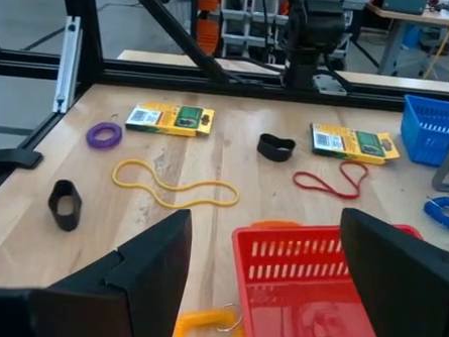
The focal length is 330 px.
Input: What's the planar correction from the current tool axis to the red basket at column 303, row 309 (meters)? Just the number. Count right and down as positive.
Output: (0.045, 0.144)
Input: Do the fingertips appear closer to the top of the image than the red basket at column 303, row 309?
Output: yes
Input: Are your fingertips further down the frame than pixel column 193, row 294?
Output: no
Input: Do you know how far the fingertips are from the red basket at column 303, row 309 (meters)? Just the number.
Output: 0.186
